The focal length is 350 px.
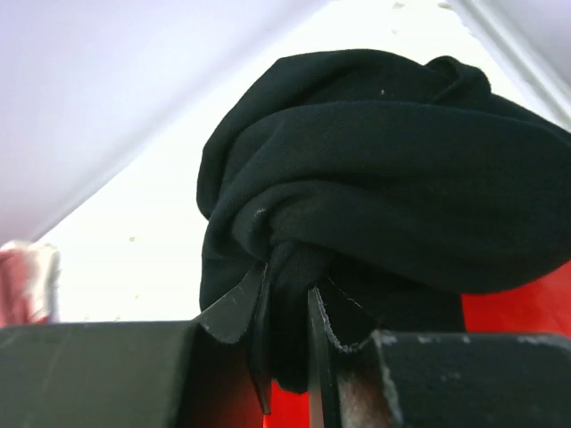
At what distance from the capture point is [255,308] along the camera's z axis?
0.087 metres

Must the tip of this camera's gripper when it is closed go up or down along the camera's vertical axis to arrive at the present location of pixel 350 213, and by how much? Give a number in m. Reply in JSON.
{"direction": "up", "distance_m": 0.020}

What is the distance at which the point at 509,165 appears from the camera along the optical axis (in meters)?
0.114

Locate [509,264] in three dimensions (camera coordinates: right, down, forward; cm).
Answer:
(7.4, 1.5, 11.9)

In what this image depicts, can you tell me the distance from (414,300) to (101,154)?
2.342ft

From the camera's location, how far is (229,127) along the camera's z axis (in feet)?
0.449

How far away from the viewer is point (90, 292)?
656mm

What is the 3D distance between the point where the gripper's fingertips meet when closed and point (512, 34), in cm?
41.7

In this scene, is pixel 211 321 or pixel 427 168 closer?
pixel 211 321

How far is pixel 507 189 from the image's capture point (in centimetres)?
11.4

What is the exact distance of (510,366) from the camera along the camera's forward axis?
0.031m

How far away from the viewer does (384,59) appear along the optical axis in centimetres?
13.3

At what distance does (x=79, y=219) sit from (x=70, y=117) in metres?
0.233

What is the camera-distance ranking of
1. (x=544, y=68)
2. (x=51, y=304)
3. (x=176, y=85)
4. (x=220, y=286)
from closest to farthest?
(x=220, y=286) < (x=544, y=68) < (x=176, y=85) < (x=51, y=304)

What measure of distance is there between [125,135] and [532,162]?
0.688 m

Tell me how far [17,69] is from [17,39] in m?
0.047

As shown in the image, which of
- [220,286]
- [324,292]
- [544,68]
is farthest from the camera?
[544,68]

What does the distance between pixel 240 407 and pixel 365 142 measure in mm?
80

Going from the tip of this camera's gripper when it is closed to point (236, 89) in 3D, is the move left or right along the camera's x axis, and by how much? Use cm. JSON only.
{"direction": "left", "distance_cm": 9.1}

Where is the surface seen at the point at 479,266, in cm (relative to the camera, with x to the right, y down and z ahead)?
(6.3, 1.6, 11.8)

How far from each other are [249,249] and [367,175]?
0.148ft

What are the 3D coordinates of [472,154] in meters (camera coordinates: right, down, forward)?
(0.057, -0.021, 0.111)

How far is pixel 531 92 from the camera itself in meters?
0.366

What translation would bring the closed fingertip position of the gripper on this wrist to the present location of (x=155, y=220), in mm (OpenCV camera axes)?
(-236, -16, 458)

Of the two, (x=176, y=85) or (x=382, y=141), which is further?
(x=176, y=85)

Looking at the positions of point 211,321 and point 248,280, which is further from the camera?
point 248,280

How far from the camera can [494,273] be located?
12.0 cm
